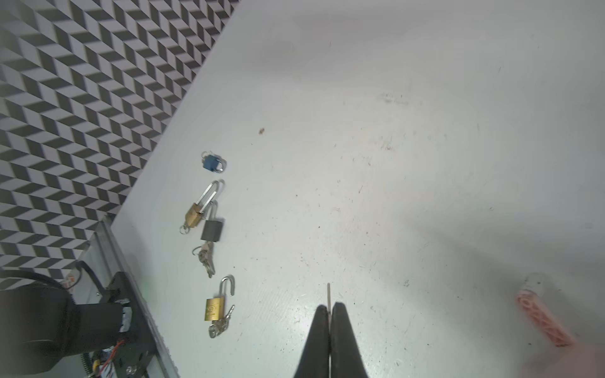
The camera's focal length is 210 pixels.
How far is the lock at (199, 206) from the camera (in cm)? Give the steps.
Actual span ~ 11.0 cm
Edge pixels: (181, 233), (218, 181)
Span in the image = sqrt((218 - 181)**2 + (233 - 181)**2) = 64 px
Distance from the camera = focal length * actual span / span in the image = 210 * 11.0 / 64 = 36.1 cm
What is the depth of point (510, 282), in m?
0.156
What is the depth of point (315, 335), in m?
0.073
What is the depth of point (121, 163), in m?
0.519
